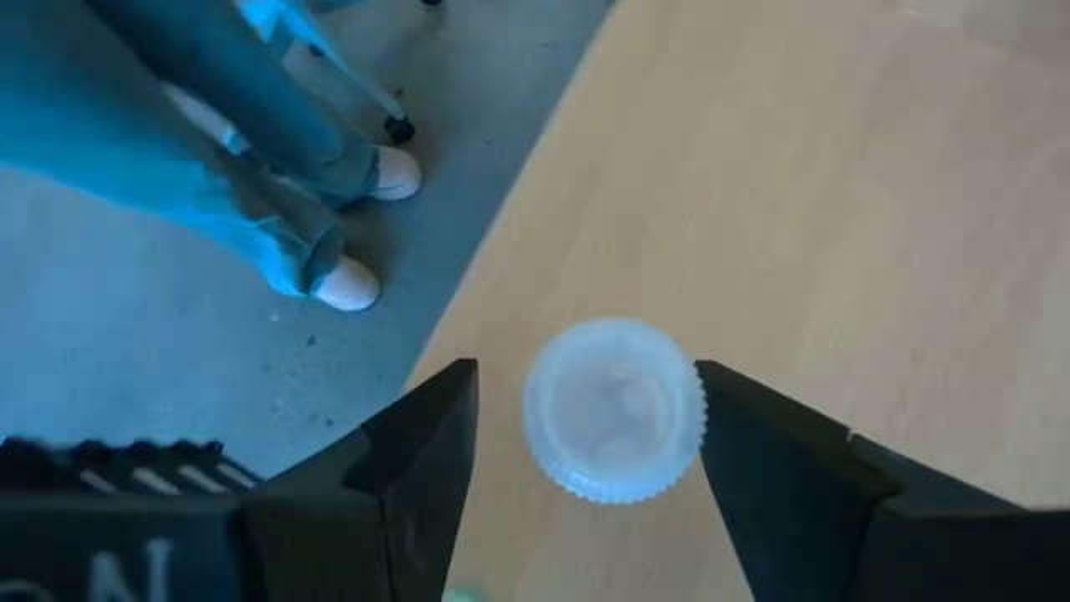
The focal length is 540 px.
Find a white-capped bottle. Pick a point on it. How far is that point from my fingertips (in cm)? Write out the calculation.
Where the fingertips would meet: pixel (585, 386), depth ~ 10.9 cm
White-capped bottle: pixel (611, 410), depth ~ 9.3 cm
Forward = object depth - fingertip depth = 9.3 - 10.9 = -1.6 cm
Right of the fingertips ~ 0.3 cm
Down from the fingertips ~ 0.1 cm
Straight-line distance = sqrt(forward**2 + right**2 + down**2) = sqrt((-1.6)**2 + 0.3**2 + 0.1**2) = 1.6 cm
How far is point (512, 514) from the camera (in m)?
0.141
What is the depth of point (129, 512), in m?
0.033
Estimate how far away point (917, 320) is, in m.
0.145
